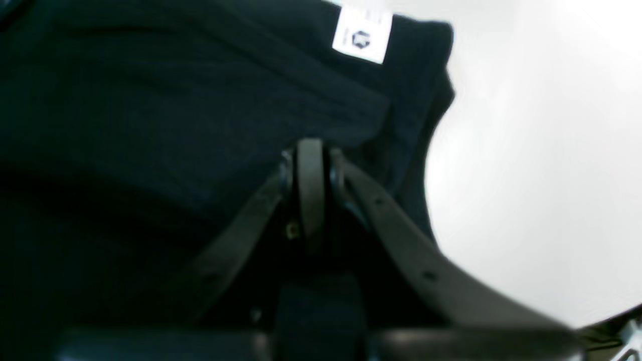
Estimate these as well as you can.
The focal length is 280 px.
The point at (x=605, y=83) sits 221 mm from the camera.
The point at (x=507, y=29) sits 212 mm from the camera.
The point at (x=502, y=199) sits 206 mm from the camera.
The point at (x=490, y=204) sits 204 mm from the camera.
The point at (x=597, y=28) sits 222 mm from the camera.
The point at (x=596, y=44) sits 222 mm from the camera.
